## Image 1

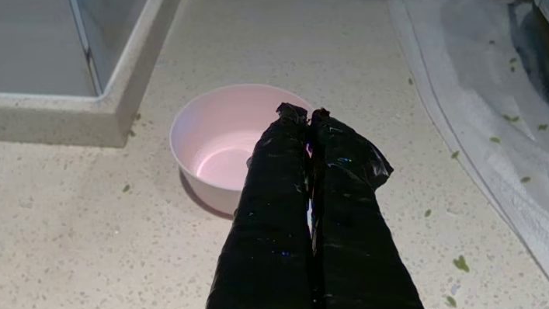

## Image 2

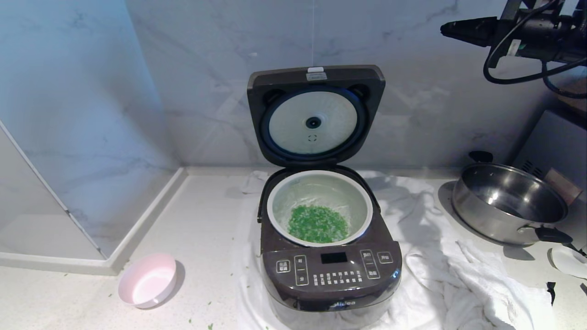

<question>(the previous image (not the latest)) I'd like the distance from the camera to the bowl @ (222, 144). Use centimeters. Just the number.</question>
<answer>41.4</answer>
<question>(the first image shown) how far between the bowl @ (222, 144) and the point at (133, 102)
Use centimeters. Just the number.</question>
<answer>8.5</answer>
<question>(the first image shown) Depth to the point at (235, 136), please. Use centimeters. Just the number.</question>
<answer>42.0</answer>
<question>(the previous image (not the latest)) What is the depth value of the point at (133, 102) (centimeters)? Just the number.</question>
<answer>42.3</answer>
